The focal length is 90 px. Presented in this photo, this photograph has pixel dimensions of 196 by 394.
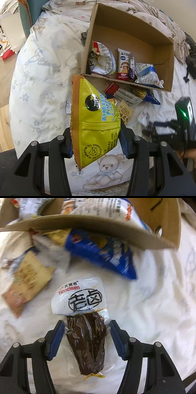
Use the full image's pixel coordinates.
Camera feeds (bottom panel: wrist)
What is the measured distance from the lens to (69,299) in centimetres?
10.3

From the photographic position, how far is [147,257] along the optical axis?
12.8 cm

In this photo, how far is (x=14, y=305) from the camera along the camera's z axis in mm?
113

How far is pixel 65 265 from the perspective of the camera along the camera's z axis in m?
0.123

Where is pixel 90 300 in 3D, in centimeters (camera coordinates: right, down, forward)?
(-0.9, 0.6, 11.4)

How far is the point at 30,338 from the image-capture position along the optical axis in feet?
0.390

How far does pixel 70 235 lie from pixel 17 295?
12.8cm

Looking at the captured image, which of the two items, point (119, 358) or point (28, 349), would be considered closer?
point (28, 349)

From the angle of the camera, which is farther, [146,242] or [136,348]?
[146,242]

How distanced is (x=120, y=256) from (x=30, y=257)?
0.128 meters

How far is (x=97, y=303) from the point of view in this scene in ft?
0.382

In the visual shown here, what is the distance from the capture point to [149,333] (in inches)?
4.65

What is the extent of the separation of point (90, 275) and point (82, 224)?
70mm

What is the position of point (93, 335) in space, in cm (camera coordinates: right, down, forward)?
(-0.5, 4.6, 10.3)

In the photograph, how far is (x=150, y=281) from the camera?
0.408 feet

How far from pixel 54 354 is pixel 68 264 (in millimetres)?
116

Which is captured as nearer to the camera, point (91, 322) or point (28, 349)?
point (28, 349)
